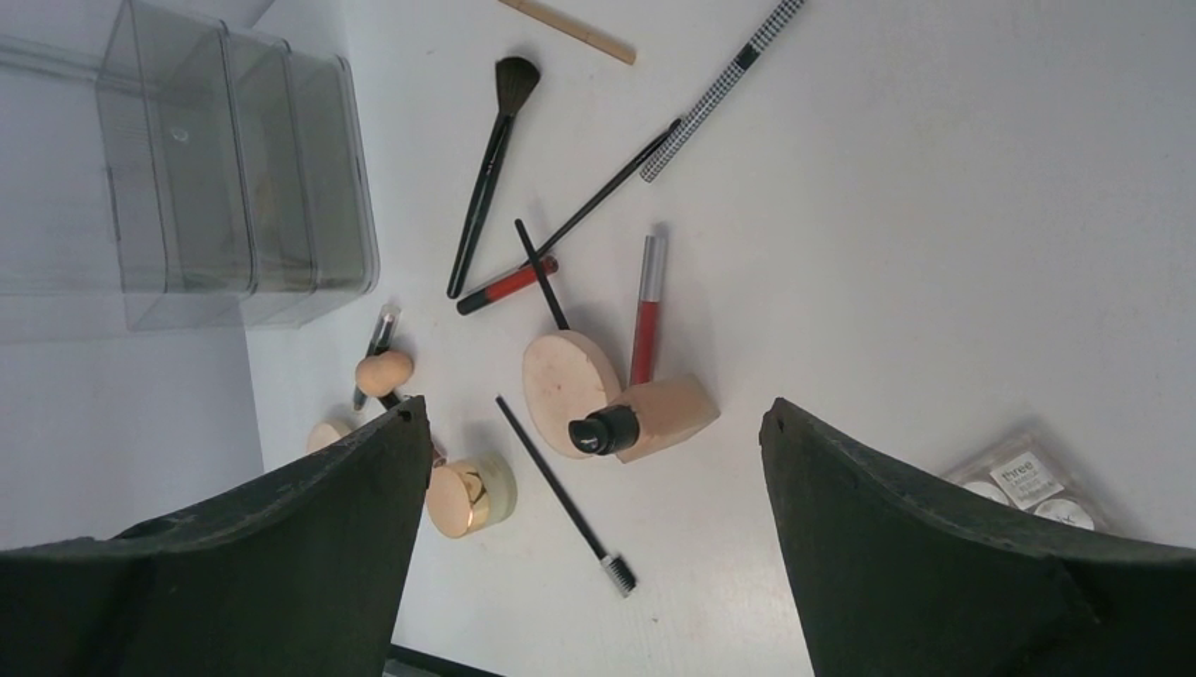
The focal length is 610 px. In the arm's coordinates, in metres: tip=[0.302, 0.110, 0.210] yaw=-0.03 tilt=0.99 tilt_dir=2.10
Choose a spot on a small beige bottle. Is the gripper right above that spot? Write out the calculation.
Small beige bottle: pixel (662, 409)
Going straight down, the gripper lands at: (853, 338)
Offset right in the image ≈ -0.083 m
Offset up in the image ≈ -0.040 m
Image right, in the arm's axes = (cos(yaw), sin(yaw)) = (cos(-0.03), sin(-0.03)) = (1.000, -0.030)
Image up, in the arm's axes = (-sin(yaw), cos(yaw)) = (0.030, 1.000)
Move = offset right × image right + offset up × image up = -0.083 × (1.000, -0.030) + (-0.040) × (0.030, 1.000) = (-0.084, -0.038) m
New position = tip + move = (0.302, 0.110) + (-0.084, -0.038) = (0.218, 0.072) m
Length of the move = √((-0.084)² + (-0.038)²) = 0.092 m
Lined up (within 0.02 m)? 0.092 ≥ 0.02, so no
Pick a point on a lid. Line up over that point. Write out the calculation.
Lid: pixel (604, 433)
Going straight down, the gripper lands at: (853, 338)
Offset right in the image ≈ -0.088 m
Offset up in the image ≈ -0.045 m
Image right, in the arm's axes = (cos(yaw), sin(yaw)) = (cos(-0.03), sin(-0.03)) = (1.000, -0.030)
Image up, in the arm's axes = (-sin(yaw), cos(yaw)) = (0.030, 1.000)
Move = offset right × image right + offset up × image up = -0.088 × (1.000, -0.030) + (-0.045) × (0.030, 1.000) = (-0.089, -0.042) m
New position = tip + move = (0.302, 0.110) + (-0.089, -0.042) = (0.213, 0.068) m
Length of the move = √((-0.089)² + (-0.042)²) = 0.098 m
Lined up before moving (within 0.02 m)? 0.098 ≥ 0.02, so no
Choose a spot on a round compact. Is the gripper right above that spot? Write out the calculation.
Round compact: pixel (570, 380)
Going straight down, the gripper lands at: (853, 338)
Offset right in the image ≈ -0.170 m
Offset up in the image ≈ -0.036 m
Image right, in the arm's axes = (cos(yaw), sin(yaw)) = (cos(-0.03), sin(-0.03)) = (1.000, -0.030)
Image up, in the arm's axes = (-sin(yaw), cos(yaw)) = (0.030, 1.000)
Move = offset right × image right + offset up × image up = -0.170 × (1.000, -0.030) + (-0.036) × (0.030, 1.000) = (-0.171, -0.031) m
New position = tip + move = (0.302, 0.110) + (-0.171, -0.031) = (0.131, 0.079) m
Length of the move = √((-0.171)² + (-0.031)²) = 0.174 m
Lined up (within 0.02 m)? 0.174 ≥ 0.02, so no
